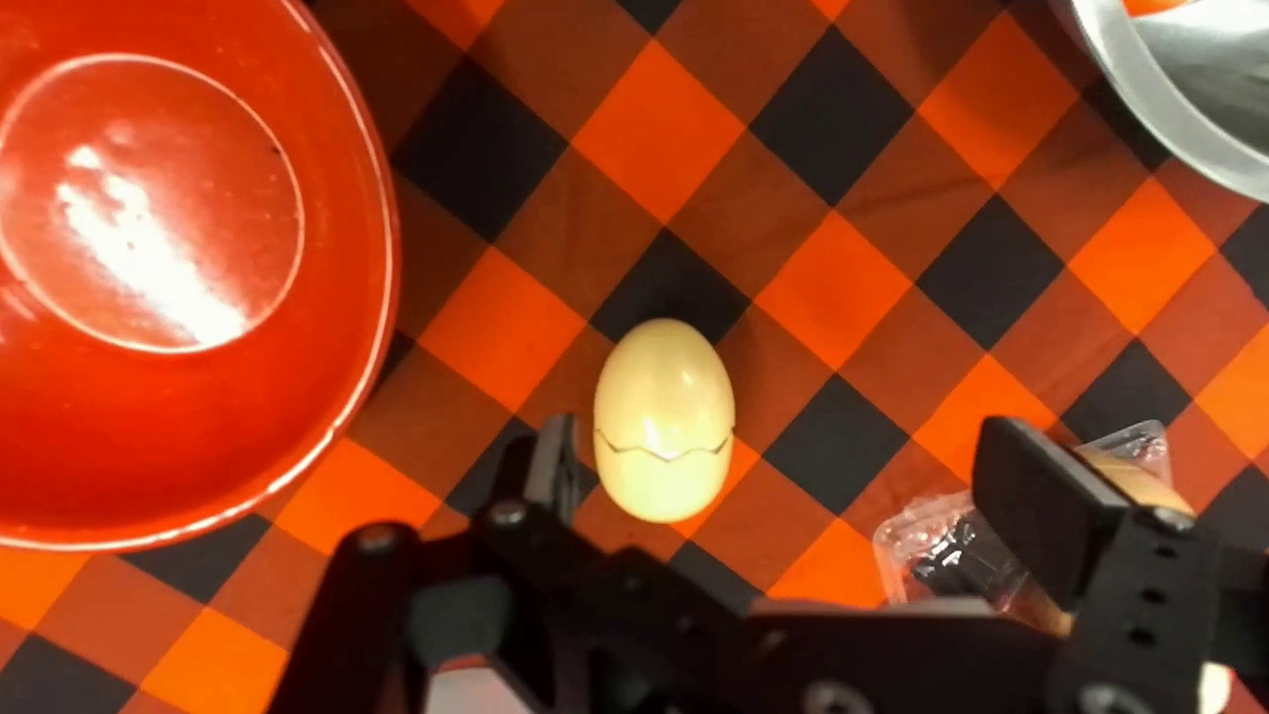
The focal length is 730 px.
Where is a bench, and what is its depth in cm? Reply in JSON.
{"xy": [660, 130], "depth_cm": 22.5}
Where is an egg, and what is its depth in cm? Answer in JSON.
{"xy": [663, 422], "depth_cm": 20.1}
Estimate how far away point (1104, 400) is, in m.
0.27
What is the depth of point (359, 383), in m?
0.18
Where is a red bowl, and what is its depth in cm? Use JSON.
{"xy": [346, 248], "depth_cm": 20.1}
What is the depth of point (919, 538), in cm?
27.2
